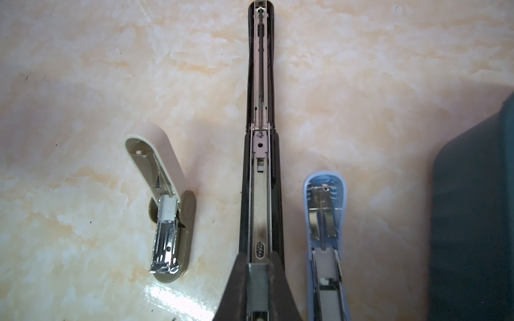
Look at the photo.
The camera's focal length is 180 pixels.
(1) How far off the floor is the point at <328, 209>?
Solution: 3.2 cm
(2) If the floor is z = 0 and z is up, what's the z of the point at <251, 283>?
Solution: 6.1 cm
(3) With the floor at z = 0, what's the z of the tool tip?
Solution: 5.4 cm
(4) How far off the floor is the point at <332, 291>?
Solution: 1.6 cm
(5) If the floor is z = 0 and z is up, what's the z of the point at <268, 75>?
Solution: 2.7 cm
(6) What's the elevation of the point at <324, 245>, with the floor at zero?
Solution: 1.8 cm
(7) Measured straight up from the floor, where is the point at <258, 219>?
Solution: 2.9 cm
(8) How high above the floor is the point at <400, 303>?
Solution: 0.0 cm
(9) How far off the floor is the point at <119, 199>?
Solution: 0.0 cm
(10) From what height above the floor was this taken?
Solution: 15.9 cm
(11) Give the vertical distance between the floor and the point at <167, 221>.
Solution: 1.9 cm
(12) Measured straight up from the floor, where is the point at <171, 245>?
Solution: 1.7 cm
